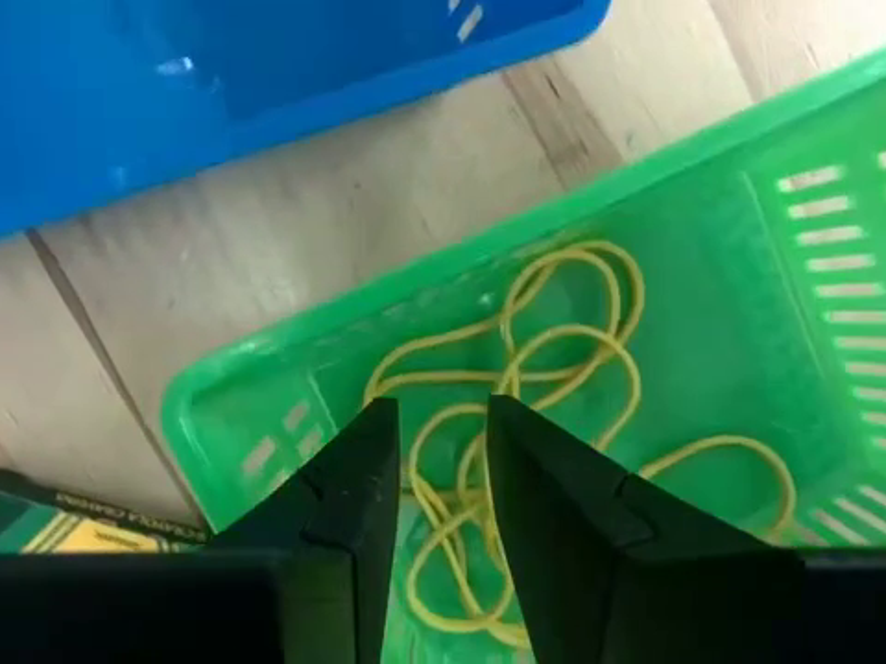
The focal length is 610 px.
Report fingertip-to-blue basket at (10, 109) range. The gap between the jaw tips and the blue basket at (10, 109) is about 127 millimeters.
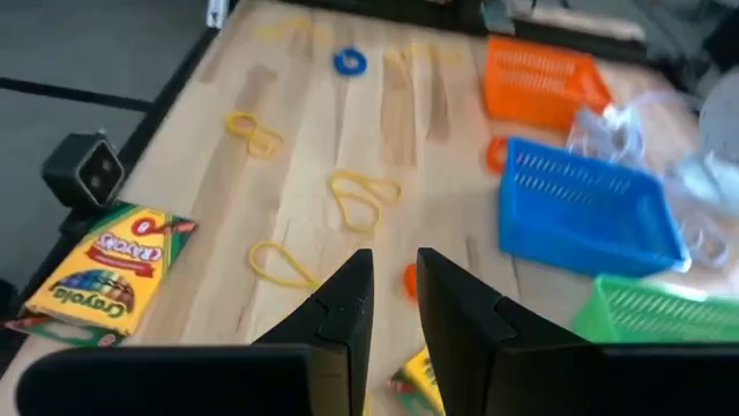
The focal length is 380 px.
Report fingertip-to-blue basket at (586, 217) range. The gap between the jaw tips and the blue basket at (586, 217) is about 366 millimeters.
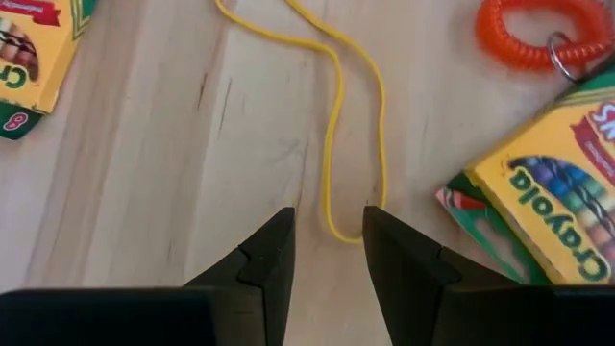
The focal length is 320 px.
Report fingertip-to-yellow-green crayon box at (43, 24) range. The gap between the jaw tips and the yellow-green crayon box at (43, 24) is about 164 millimeters.
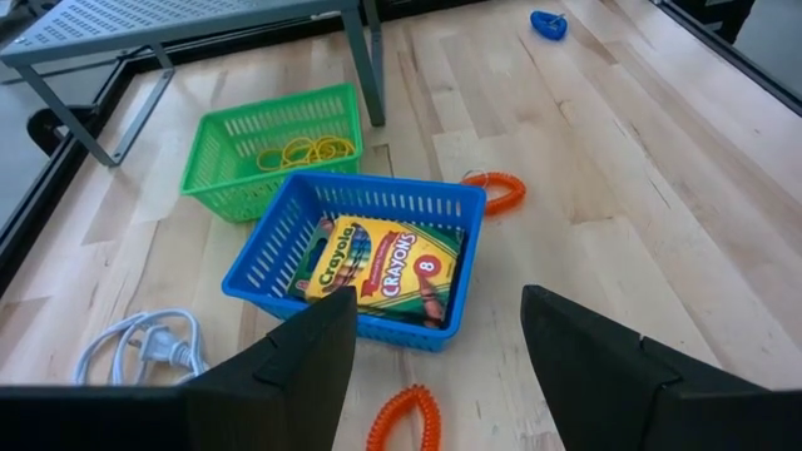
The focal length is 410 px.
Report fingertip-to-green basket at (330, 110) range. The gap between the jaw tips and the green basket at (330, 110) is about 332 millimeters.
